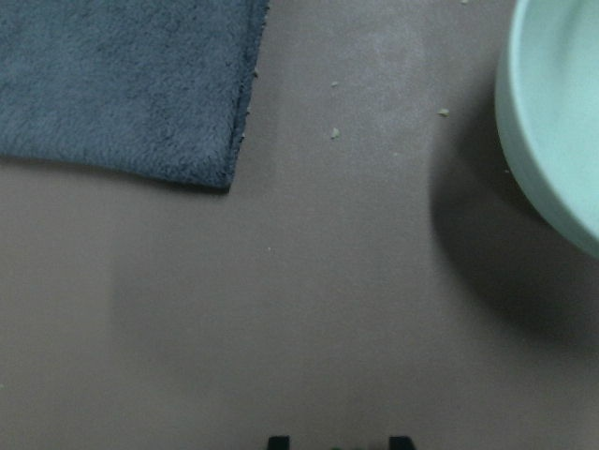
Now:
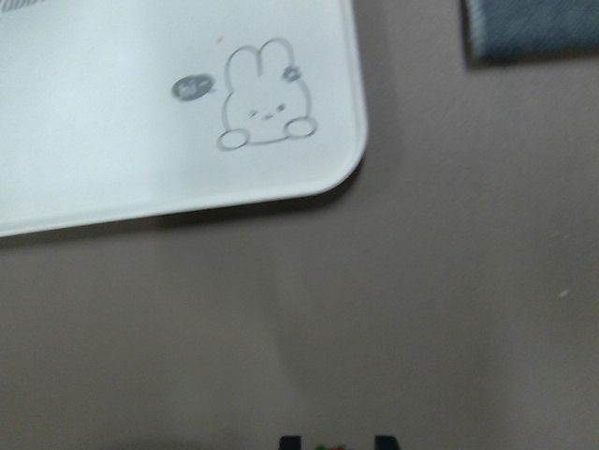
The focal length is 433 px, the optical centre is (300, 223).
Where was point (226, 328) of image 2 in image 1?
out of view
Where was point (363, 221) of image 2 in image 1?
out of view
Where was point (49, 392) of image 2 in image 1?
out of view
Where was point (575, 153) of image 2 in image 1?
[40, 287]
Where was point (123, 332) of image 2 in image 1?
out of view
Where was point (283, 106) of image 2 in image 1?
out of view
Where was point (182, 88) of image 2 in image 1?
out of view
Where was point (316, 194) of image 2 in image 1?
out of view
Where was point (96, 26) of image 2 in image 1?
out of view
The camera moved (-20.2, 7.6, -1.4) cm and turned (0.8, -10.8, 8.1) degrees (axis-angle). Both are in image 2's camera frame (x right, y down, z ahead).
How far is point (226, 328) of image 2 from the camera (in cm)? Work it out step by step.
In image 1: out of view, so can't triangulate
Estimated depth ~ 24.6 cm
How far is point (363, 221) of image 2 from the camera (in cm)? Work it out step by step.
In image 1: out of view, so can't triangulate
Estimated depth ~ 23.3 cm
